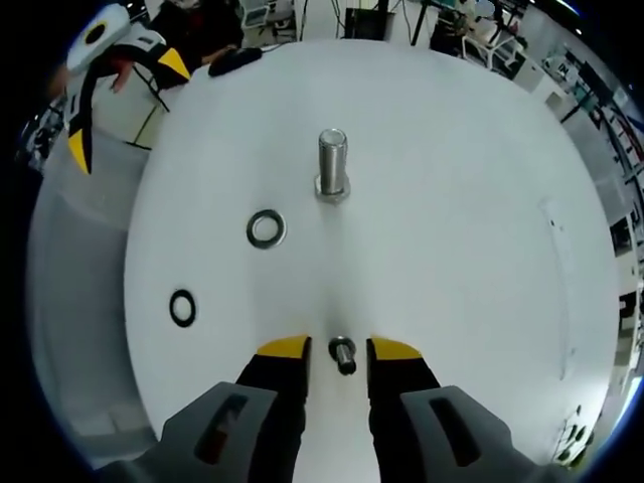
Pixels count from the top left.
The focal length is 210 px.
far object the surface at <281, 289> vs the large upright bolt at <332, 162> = The surface at <281, 289>.
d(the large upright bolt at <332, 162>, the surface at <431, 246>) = 0.11 metres.
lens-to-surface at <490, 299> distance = 0.16 metres.
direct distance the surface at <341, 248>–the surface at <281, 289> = 0.06 metres.
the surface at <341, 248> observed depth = 0.18 metres.
